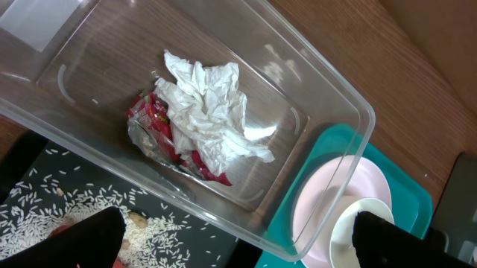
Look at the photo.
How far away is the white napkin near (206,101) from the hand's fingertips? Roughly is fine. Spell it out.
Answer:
nineteen centimetres
